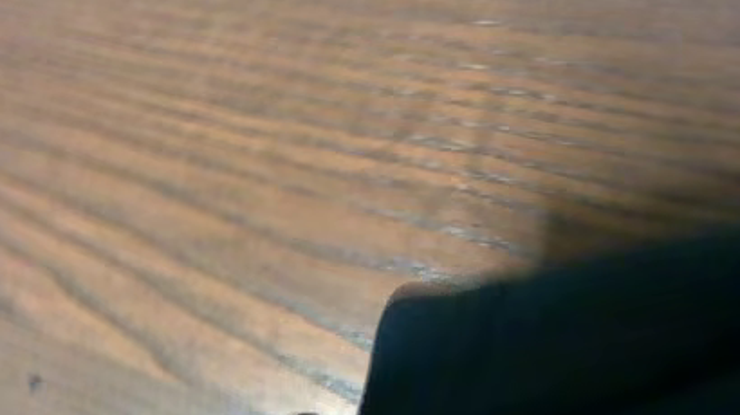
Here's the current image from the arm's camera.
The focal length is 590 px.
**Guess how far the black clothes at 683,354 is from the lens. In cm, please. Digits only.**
13.3

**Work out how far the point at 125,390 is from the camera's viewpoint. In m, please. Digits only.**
0.190

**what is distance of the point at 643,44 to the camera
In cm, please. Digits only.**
15.6

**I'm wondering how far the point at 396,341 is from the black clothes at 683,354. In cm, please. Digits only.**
7.2

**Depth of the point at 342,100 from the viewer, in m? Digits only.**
0.184

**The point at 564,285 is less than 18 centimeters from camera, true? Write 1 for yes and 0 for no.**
1

